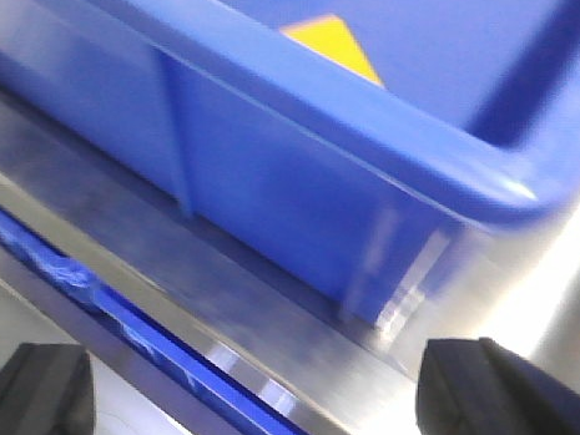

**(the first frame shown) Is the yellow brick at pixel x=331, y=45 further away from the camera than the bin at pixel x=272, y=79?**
Yes.

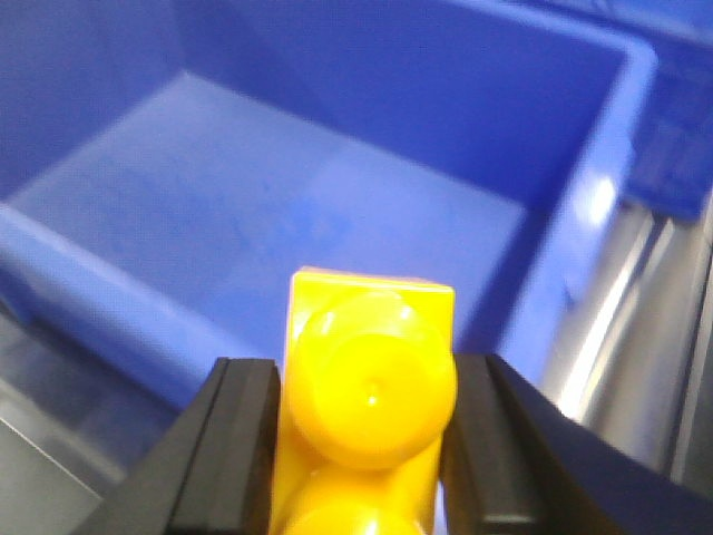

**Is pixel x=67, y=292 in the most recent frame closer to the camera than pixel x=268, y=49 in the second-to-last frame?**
No.

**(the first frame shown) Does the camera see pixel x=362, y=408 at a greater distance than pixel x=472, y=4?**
No.

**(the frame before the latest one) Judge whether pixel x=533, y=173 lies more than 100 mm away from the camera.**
Yes.

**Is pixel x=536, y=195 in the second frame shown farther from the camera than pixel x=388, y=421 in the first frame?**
Yes.

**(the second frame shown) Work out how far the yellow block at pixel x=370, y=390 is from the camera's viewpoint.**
100 mm.

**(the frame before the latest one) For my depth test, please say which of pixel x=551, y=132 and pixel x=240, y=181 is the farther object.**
Pixel x=240, y=181.

